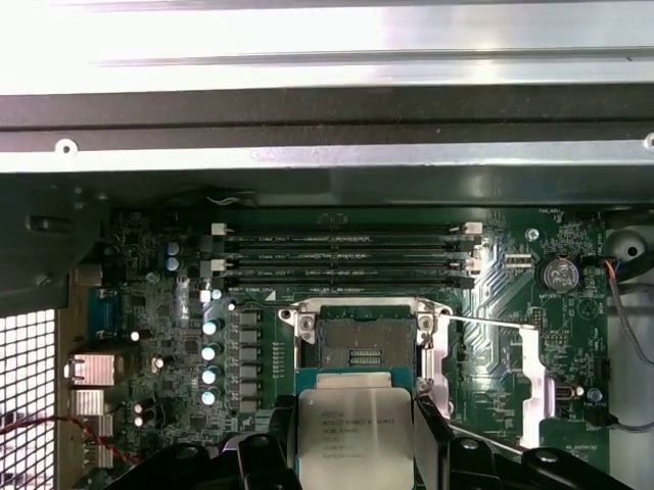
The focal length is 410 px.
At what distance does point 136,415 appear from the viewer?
0.24 m

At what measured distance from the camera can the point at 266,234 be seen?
0.24m

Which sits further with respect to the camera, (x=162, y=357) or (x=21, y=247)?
(x=162, y=357)

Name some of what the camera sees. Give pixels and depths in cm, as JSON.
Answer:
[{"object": "thin bright metal locking lever", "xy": [492, 322], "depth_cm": 23.8}, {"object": "cpu", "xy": [354, 436], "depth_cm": 14.7}]

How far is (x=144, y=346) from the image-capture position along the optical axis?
0.803 ft

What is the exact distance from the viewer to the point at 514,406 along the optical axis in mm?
237

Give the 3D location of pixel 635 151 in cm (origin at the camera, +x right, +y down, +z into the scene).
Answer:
(7.0, -2.3, 9.1)

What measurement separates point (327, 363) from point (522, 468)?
0.14m

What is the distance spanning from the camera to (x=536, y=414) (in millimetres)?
183

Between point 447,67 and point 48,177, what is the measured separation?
0.775 ft

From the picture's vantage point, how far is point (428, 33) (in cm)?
25.9

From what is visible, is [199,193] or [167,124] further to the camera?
[199,193]

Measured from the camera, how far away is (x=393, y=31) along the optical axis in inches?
10.24

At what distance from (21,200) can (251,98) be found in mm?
113

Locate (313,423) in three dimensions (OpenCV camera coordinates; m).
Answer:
(-0.005, 0.064, 0.149)

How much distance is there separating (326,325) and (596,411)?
165 millimetres

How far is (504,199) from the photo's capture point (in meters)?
0.22
